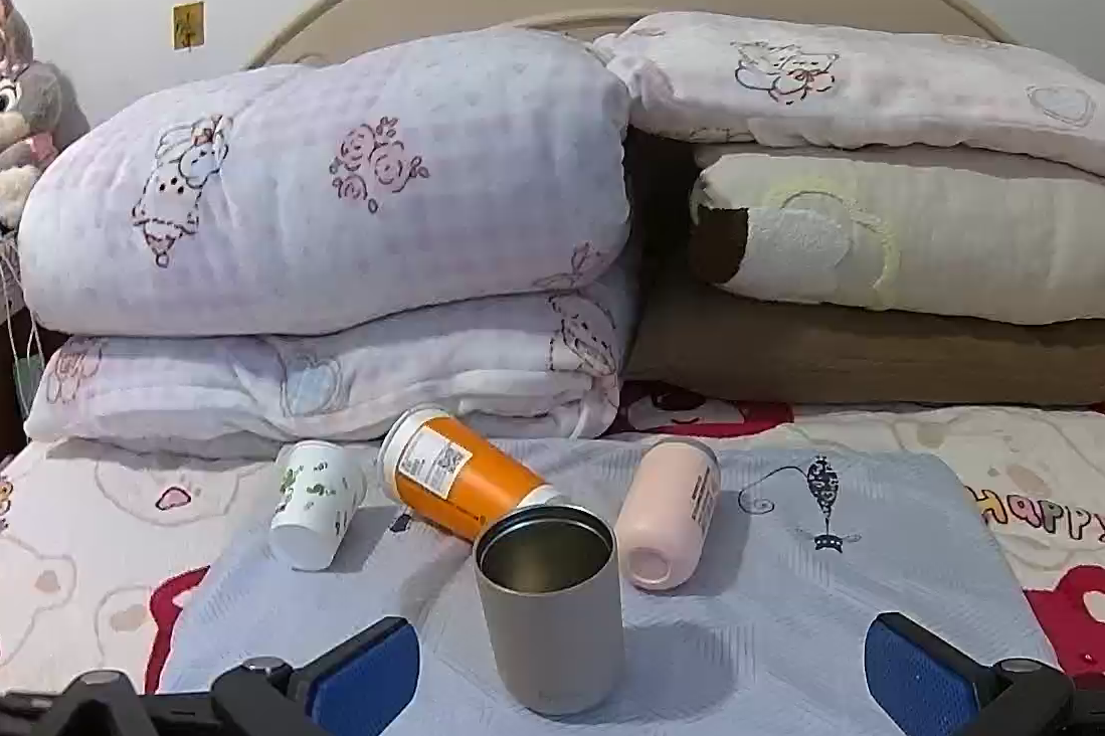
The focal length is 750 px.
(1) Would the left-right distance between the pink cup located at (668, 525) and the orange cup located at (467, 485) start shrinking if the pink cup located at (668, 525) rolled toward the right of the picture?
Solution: no
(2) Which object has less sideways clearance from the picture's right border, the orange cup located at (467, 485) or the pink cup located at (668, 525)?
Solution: the pink cup
